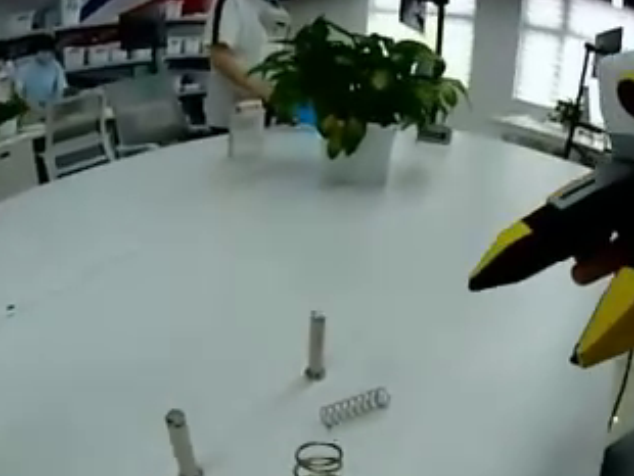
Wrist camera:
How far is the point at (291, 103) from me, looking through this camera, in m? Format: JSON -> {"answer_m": 0.847}
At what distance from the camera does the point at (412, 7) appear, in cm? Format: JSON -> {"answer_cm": 190.5}
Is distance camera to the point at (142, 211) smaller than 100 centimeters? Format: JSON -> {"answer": true}
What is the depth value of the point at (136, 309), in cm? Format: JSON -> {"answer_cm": 41.6}
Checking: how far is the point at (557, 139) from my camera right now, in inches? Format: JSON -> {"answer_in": 113.1}
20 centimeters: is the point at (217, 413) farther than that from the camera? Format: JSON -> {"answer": true}
